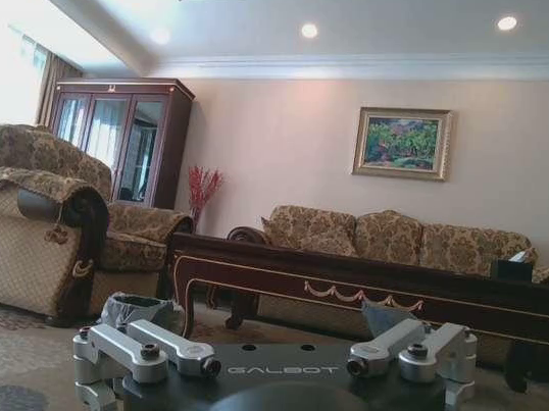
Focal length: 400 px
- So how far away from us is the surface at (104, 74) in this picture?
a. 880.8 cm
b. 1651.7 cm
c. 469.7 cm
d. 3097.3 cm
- c.
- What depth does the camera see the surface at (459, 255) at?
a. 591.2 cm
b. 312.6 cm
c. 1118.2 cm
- b.
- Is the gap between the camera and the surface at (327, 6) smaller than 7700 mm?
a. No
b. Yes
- b.
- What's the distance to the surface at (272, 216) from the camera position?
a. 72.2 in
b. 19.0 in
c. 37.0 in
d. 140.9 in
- d.
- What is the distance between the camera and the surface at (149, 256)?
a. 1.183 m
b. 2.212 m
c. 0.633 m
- b.
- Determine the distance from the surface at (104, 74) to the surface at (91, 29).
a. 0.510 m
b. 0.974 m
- b.
